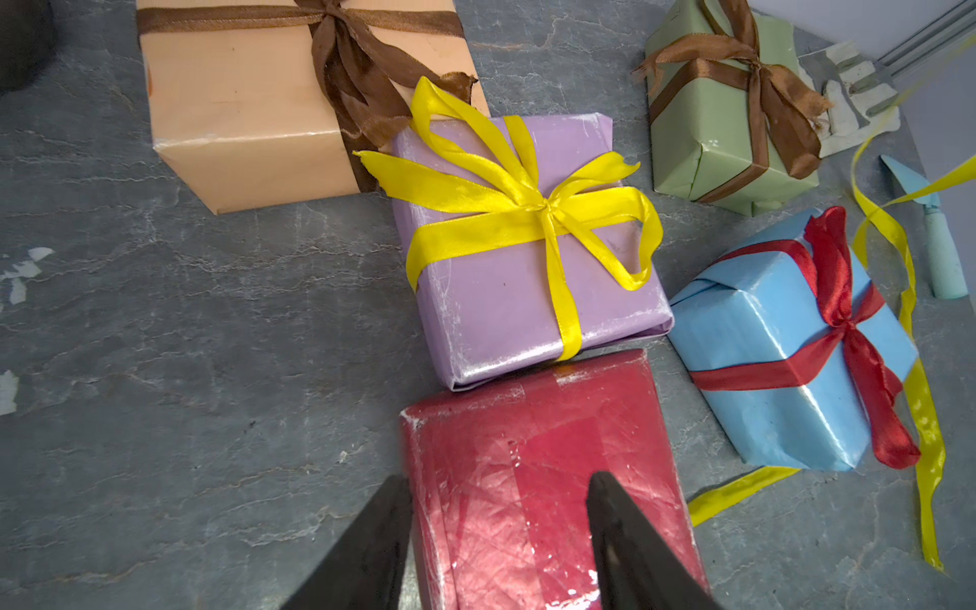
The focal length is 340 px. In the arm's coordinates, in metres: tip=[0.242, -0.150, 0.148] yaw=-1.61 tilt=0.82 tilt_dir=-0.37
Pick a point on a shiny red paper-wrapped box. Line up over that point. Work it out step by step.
Shiny red paper-wrapped box: pixel (528, 518)
Spot straight below the gripper: (448, 465)
Error right in the image ≈ 0.037 m
Error up in the image ≈ -0.023 m
Image right, in the arm's axes = (cos(yaw), sin(yaw)) = (cos(-1.61), sin(-1.61)) = (-0.039, -0.999)
Image up, in the arm's axes = (-sin(yaw), cos(yaw)) = (0.999, -0.039)
Move = error right × image right + error up × image up = 0.037 × (-0.039, -0.999) + (-0.023) × (0.999, -0.039) = (-0.024, -0.036) m
Goal = tip + move = (0.242, -0.150) + (-0.024, -0.036) = (0.218, -0.186) m
Length of the move = √((-0.024)² + (-0.036)²) = 0.043 m
Lined up before moving (within 0.02 m)? 0.043 ≥ 0.02, so no
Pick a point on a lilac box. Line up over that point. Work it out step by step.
Lilac box: pixel (491, 306)
Spot straight below the gripper: (448, 465)
Error right in the image ≈ 0.018 m
Error up in the image ≈ 0.067 m
Image right, in the arm's axes = (cos(yaw), sin(yaw)) = (cos(-1.61), sin(-1.61)) = (-0.039, -0.999)
Image up, in the arm's axes = (-sin(yaw), cos(yaw)) = (0.999, -0.039)
Move = error right × image right + error up × image up = 0.018 × (-0.039, -0.999) + 0.067 × (0.999, -0.039) = (0.066, -0.021) m
Goal = tip + move = (0.242, -0.150) + (0.066, -0.021) = (0.308, -0.171) m
Length of the move = √(0.066² + (-0.021)²) = 0.069 m
Lined up before moving (within 0.02 m)? 0.069 ≥ 0.02, so no
